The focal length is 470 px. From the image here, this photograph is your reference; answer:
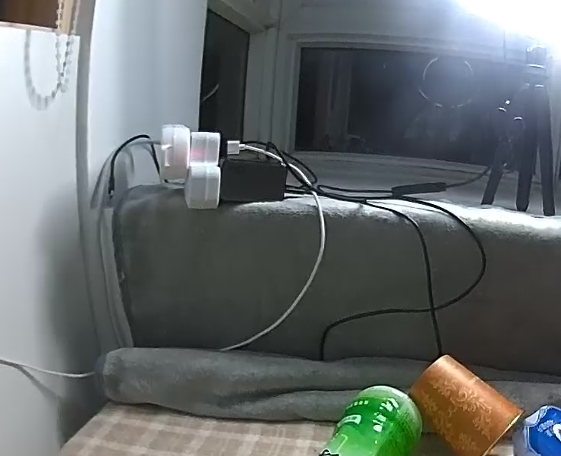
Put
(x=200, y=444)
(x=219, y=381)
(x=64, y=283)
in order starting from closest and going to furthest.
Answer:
(x=200, y=444) → (x=219, y=381) → (x=64, y=283)

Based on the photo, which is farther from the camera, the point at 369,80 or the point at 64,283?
the point at 369,80

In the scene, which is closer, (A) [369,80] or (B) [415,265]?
(B) [415,265]

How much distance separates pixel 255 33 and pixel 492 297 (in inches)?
37.53

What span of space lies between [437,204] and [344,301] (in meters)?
0.130

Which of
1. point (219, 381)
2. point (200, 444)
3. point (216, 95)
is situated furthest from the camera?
point (216, 95)

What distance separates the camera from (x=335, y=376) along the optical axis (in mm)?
426

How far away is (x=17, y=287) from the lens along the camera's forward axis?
1.344 feet

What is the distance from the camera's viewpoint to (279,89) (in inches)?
46.31

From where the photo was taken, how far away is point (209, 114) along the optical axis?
3.586ft

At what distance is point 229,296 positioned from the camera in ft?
1.558

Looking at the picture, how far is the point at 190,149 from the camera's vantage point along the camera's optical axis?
1.499 ft

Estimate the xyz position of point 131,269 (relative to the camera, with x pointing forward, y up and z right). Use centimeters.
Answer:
(49.7, -3.8, -16.4)

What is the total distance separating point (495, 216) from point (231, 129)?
849 millimetres

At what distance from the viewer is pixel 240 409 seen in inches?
16.72

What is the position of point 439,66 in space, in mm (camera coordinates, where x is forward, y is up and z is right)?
(1106, 431, 376)

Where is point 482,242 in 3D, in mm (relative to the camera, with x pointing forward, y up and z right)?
(400, -9, 183)

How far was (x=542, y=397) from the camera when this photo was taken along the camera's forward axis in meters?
0.363

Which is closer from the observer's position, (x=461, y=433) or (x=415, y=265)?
(x=461, y=433)

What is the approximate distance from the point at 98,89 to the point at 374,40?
2.599 ft

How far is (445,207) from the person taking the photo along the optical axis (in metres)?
0.422

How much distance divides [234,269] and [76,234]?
0.651 ft

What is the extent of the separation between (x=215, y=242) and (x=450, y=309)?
23.9 cm
